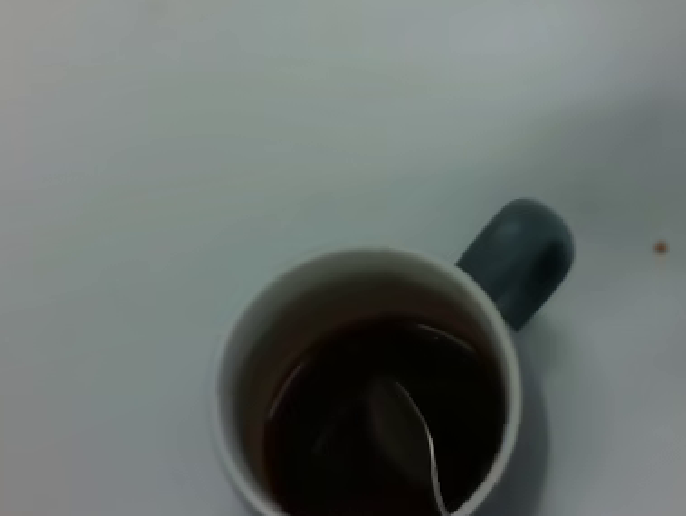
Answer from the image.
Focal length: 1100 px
How much distance separates the camera from pixel x=676, y=96 in meters? No need to be exact. Digits only. Answer: 0.38
Pixel x=493, y=86 to pixel x=647, y=404, how far in meters? No need to be exact. Digits only. Answer: 0.12
How far are pixel x=40, y=216 and pixel x=589, y=315 from each other in meters? No need to be exact. Digits only. Answer: 0.20
How much distance lies between pixel x=594, y=134 and pixel x=297, y=178, point to point in meters? No need to be exact. Digits only. Answer: 0.10
